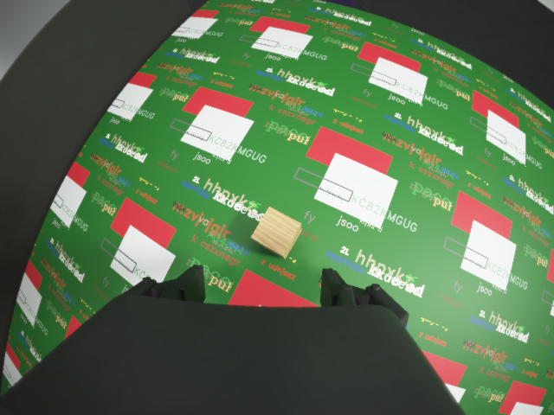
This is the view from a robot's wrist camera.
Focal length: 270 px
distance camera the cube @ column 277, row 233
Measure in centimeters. Depth: 25.2 cm.
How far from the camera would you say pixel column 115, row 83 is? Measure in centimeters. It's about 49.6 cm away.
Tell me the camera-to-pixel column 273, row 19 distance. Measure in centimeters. Pixel column 273, row 19 sits about 39.5 cm away.
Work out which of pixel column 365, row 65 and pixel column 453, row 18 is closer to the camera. Should be pixel column 365, row 65.
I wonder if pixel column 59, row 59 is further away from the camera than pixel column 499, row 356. Yes
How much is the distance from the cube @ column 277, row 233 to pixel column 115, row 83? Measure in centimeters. Looks like 54.5 cm.
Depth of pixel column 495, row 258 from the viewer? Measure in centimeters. Around 24.9 cm.
